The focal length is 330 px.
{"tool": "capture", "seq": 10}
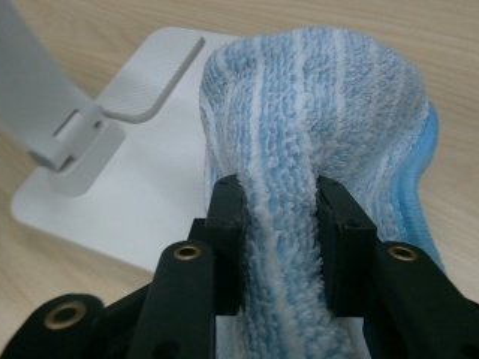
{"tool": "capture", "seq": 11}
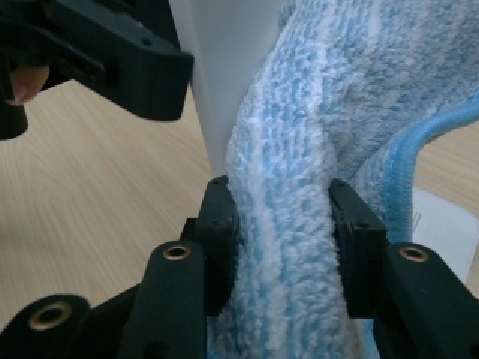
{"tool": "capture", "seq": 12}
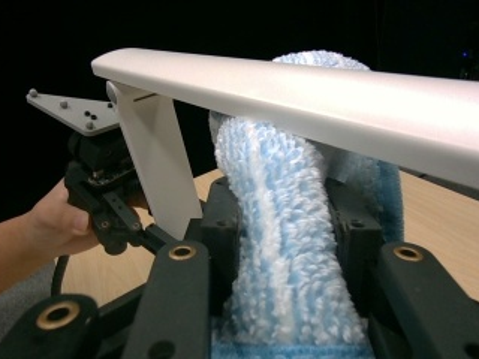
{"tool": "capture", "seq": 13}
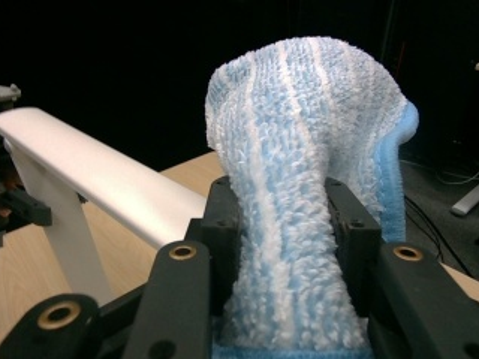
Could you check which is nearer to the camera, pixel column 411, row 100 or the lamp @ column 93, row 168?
That's the lamp @ column 93, row 168.
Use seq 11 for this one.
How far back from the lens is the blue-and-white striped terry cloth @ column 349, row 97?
Looks like 8.9 cm.
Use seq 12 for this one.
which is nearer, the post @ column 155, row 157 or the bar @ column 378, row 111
The bar is in front.
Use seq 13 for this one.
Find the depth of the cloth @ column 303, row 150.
Looks like 8.7 cm.
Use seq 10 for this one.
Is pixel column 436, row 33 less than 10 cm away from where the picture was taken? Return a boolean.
False
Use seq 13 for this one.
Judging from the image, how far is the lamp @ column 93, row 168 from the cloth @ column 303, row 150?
They're about 14.1 cm apart.
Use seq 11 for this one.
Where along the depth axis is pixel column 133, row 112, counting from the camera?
I'd say 9.6 cm.
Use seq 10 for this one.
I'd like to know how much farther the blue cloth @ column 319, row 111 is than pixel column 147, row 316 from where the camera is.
It's 3.0 cm farther away.
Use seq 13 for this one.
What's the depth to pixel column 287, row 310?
6.9 cm, roughly.
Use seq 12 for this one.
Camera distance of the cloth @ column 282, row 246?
The depth is 7.5 cm.
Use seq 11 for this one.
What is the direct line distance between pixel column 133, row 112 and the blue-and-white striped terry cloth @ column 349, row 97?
I get 6.2 cm.
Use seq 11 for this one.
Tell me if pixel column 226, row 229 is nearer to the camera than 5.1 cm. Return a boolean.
False
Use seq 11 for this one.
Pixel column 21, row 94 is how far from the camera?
Roughly 13.3 cm.
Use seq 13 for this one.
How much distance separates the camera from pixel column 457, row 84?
That's 173.1 cm.
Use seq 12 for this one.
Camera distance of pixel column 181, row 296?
Pixel column 181, row 296 sits about 5.7 cm away.
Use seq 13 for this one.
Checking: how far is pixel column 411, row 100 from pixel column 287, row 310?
Around 225.9 cm.
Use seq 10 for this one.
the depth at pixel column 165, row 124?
The camera is 19.3 cm from pixel column 165, row 124.
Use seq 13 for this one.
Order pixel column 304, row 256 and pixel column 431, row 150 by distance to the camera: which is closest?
Pixel column 304, row 256 is in front.
